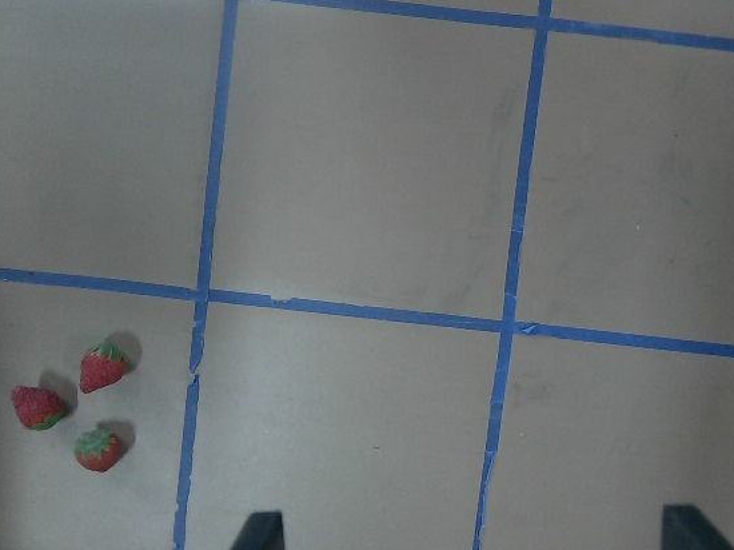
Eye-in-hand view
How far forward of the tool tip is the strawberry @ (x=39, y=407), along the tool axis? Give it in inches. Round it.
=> 12
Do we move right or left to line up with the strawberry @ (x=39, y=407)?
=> left
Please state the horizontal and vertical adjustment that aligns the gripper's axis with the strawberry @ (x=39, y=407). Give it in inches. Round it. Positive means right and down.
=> -12, 2
